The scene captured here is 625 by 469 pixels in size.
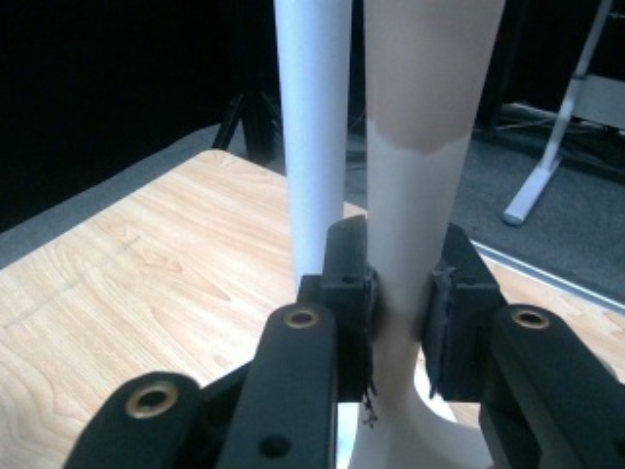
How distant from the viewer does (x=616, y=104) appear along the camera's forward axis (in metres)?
1.343

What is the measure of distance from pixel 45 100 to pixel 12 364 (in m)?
1.128

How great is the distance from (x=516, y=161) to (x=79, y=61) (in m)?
1.601

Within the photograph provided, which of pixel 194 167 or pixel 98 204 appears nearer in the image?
pixel 194 167

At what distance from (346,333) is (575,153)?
2.014 metres

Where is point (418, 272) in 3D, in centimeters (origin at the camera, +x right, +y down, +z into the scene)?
(2.0, 0.7, 7.6)

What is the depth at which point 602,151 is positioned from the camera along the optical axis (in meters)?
1.722

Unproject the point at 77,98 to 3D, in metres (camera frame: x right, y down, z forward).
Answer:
(-0.700, -0.406, 1.327)

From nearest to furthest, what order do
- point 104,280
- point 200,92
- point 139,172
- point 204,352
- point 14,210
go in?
point 204,352, point 104,280, point 14,210, point 200,92, point 139,172

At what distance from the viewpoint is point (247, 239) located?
499 mm

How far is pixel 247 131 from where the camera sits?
5.440ft

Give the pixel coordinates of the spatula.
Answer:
(415, 196)

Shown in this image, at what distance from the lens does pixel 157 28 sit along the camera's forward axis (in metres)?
1.374

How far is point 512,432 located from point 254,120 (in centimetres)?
162.4

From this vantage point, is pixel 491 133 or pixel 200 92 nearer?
pixel 200 92

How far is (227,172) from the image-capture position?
23.72 inches

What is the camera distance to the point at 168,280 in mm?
459

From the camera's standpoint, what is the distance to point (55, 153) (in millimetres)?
1372
